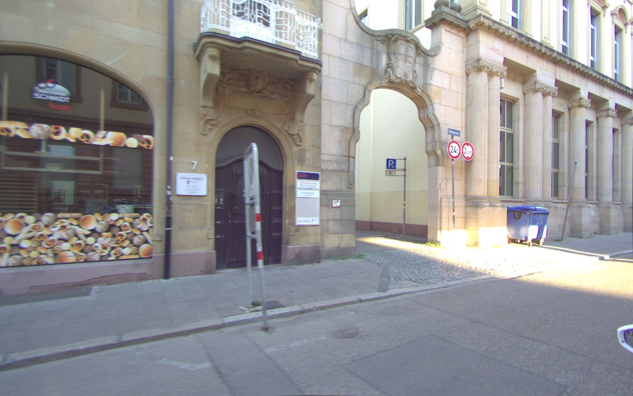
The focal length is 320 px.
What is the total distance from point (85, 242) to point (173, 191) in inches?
63.5

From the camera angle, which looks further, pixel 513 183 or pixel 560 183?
pixel 560 183

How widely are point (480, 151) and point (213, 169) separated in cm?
860

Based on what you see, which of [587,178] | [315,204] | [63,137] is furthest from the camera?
[587,178]

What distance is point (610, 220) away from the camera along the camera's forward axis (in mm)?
16120

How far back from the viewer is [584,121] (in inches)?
647

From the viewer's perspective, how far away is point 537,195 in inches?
501

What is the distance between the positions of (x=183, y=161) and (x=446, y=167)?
26.8ft

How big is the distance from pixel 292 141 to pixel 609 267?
8.36 metres

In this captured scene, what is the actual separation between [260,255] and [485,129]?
8.78m

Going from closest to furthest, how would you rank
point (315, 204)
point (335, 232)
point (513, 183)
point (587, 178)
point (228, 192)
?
1. point (228, 192)
2. point (315, 204)
3. point (335, 232)
4. point (513, 183)
5. point (587, 178)

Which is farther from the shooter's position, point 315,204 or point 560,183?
point 560,183

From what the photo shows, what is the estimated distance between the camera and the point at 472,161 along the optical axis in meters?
10.8

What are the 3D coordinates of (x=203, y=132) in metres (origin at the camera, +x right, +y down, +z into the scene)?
(-2.26, -1.27, 6.35)

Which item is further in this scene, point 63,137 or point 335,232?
point 335,232

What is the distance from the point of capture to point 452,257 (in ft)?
28.9

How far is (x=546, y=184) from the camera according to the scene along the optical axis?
13.1 meters

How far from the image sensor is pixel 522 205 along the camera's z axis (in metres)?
11.2

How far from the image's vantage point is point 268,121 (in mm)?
7109

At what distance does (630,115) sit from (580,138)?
6.02 meters

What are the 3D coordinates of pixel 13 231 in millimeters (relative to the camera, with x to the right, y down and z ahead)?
(-4790, 464, 5093)

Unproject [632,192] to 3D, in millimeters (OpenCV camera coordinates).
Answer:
(17410, -436, 17994)

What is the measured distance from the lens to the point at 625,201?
17.6 meters
